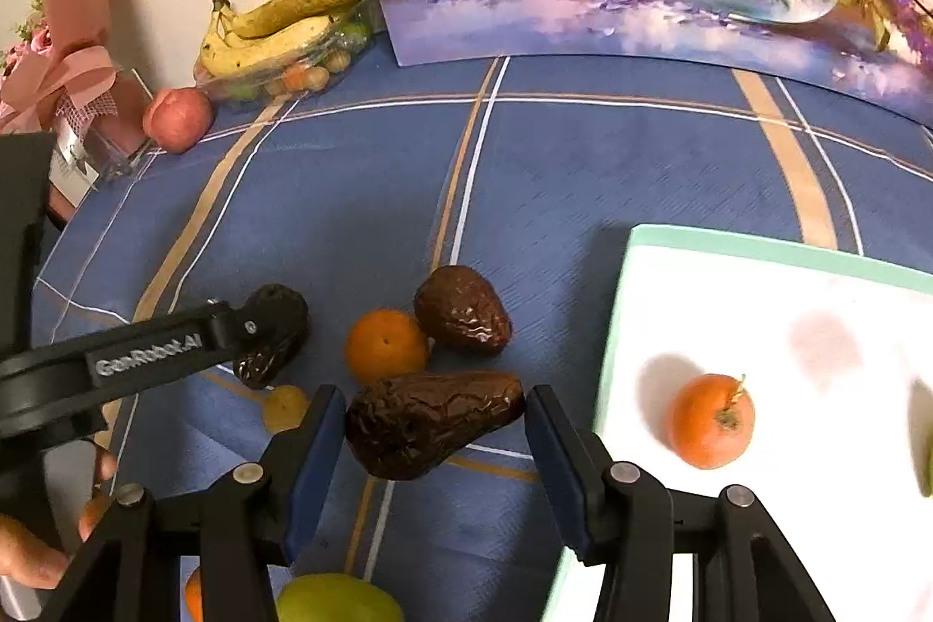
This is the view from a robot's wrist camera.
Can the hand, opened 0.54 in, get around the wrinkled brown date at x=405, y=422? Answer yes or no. no
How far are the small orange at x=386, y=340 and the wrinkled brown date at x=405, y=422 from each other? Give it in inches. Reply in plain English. I get 2.6 in.
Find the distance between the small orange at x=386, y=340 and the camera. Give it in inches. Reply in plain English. 6.7 in.
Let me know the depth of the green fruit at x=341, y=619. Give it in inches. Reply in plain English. It's roughly 4.3 in from the lens.
